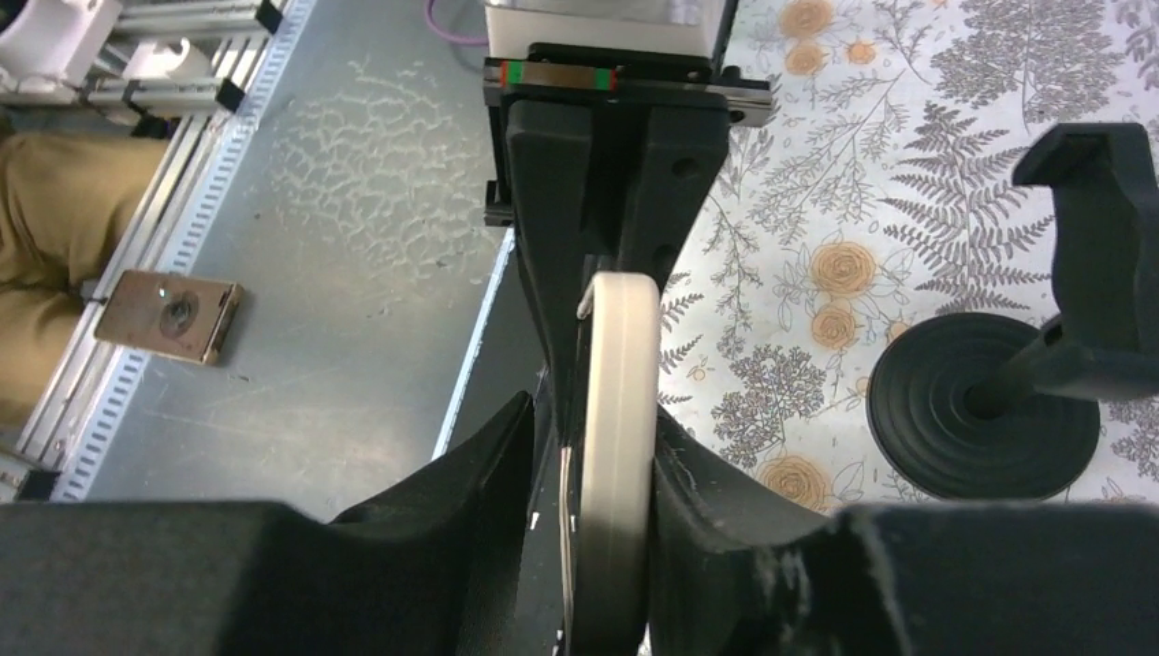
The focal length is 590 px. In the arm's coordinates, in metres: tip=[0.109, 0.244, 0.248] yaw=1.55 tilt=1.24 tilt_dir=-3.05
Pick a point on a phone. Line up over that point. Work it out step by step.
Phone: at (615, 410)
Spot straight below the gripper: (704, 492)
Error right in the image ≈ 0.019 m (measured parallel to the ground, though from here the point appears left of the landing spot)
Error up in the image ≈ -0.012 m (measured parallel to the ground, though from here the point appears above the landing spot)
Image right, in the arm's axes = (cos(yaw), sin(yaw)) = (cos(1.55), sin(1.55)) = (0.021, 1.000)
Image up, in the arm's axes = (-sin(yaw), cos(yaw)) = (-1.000, 0.021)
Move = error right * image right + error up * image up = 0.019 * (0.021, 1.000) + (-0.012) * (-1.000, 0.021) = (0.012, 0.019) m
Goal = tip + move = (0.109, 0.244) + (0.012, 0.019) = (0.121, 0.263) m
Length of the move = sqrt(0.012^2 + 0.019^2) = 0.022 m
Lined up before moving (within 0.02 m)? 0.022 >= 0.02, so no
